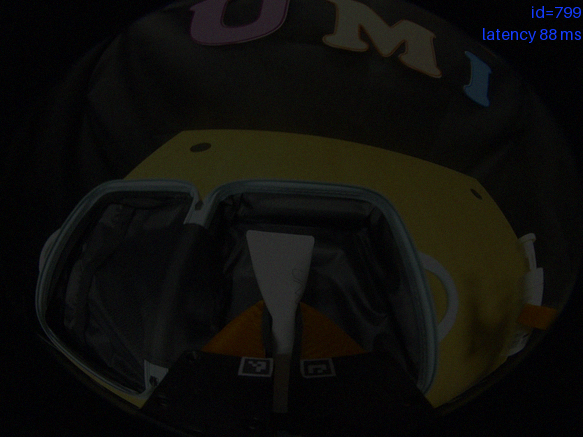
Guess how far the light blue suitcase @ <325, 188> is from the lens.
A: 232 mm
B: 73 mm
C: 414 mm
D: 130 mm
A
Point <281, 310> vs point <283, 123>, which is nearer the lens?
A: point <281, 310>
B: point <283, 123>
A
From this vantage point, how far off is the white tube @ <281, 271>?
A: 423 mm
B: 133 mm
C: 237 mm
B
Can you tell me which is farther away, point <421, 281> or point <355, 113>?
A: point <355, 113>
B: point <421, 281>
A
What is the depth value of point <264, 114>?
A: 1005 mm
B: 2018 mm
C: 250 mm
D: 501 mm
D
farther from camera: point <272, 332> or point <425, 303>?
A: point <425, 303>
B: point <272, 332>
A
